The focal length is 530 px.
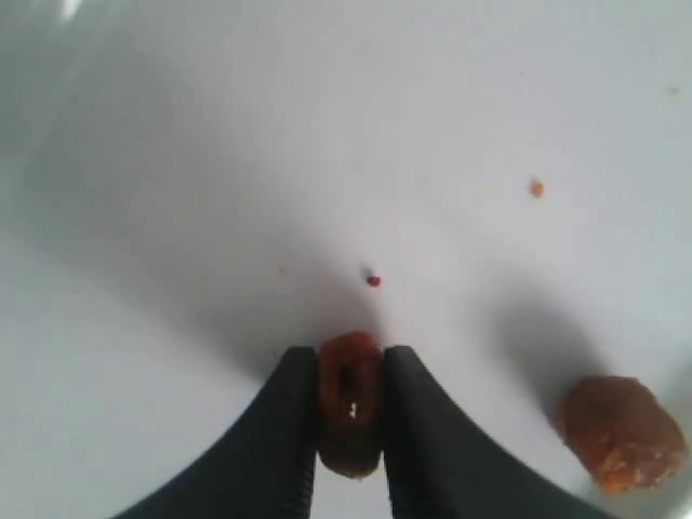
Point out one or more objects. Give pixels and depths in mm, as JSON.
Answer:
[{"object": "reddish-brown date", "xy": [348, 401], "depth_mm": 105}]

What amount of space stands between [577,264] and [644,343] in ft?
0.08

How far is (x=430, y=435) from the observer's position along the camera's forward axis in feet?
0.26

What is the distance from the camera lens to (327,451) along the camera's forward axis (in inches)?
4.22

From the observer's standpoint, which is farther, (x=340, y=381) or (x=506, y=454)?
(x=340, y=381)

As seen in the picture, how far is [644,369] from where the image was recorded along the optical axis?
0.13 m

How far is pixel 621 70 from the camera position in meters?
0.12

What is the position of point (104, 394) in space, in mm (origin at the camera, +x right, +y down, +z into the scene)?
(-59, 38, 132)

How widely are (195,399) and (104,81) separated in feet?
0.26

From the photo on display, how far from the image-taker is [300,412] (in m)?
0.09

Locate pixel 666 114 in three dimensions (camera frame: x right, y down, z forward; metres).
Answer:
(0.073, -0.028, 0.121)

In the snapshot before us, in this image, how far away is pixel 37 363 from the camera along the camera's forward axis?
0.433 feet

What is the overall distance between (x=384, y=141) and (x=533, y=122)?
1.34 inches

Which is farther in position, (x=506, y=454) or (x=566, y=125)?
(x=566, y=125)

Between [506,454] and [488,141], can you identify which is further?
[488,141]

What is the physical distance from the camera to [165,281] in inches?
5.05

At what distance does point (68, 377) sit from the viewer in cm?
13.2

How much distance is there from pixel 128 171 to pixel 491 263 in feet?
0.29
